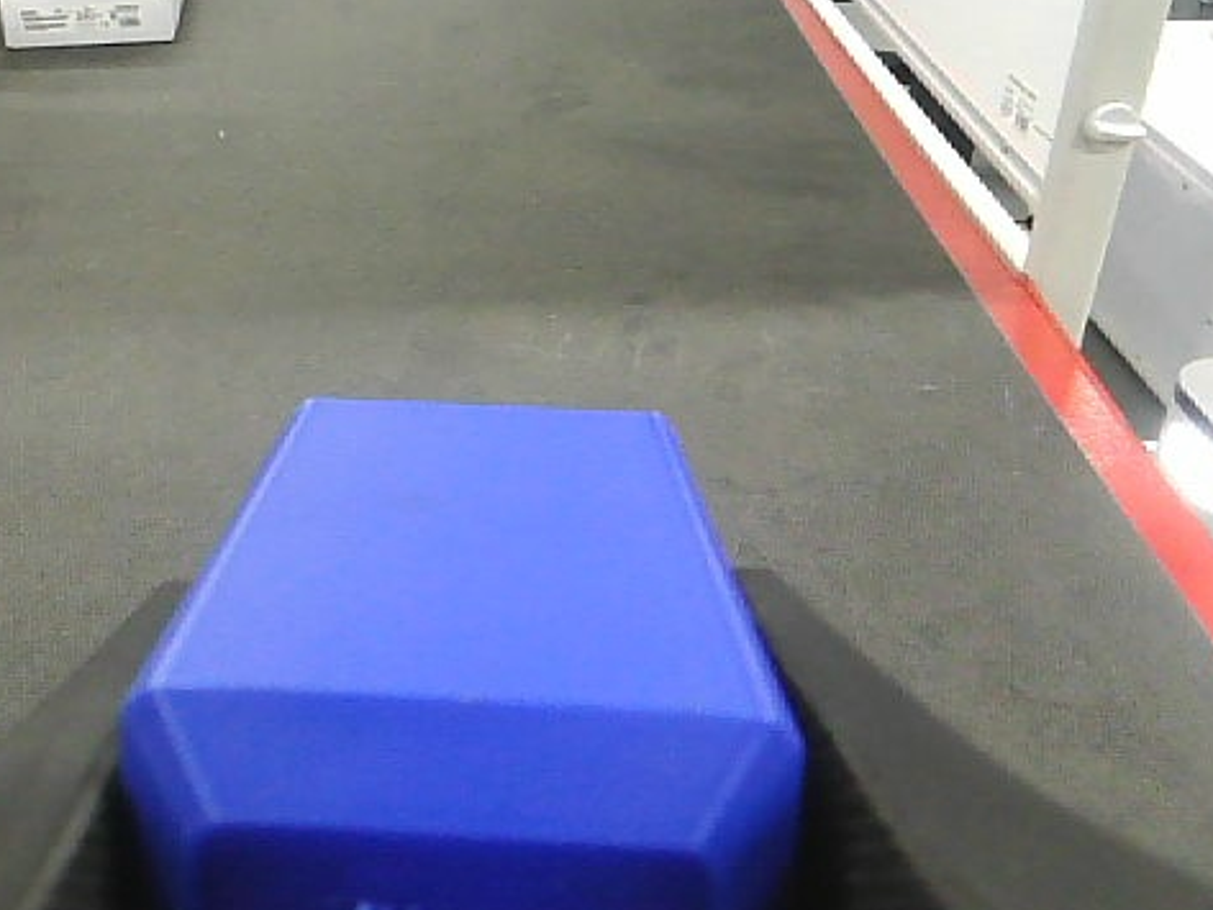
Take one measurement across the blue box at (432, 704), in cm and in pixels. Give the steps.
Real span ≈ 4.6 cm
Endpoints: (126, 704), (791, 704)
Apparent span = 791 - 126 = 665 px
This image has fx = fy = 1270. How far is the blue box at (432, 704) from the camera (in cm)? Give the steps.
Depth = focal length · real span / apparent span = 1270 · 4.6 / 665 = 8.8 cm
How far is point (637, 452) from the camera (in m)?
0.123
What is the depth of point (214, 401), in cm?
60.8
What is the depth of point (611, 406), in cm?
59.8
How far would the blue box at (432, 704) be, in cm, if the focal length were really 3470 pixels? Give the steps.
Depth = focal length · real span / apparent span = 3470 · 4.6 / 665 = 24.0 cm
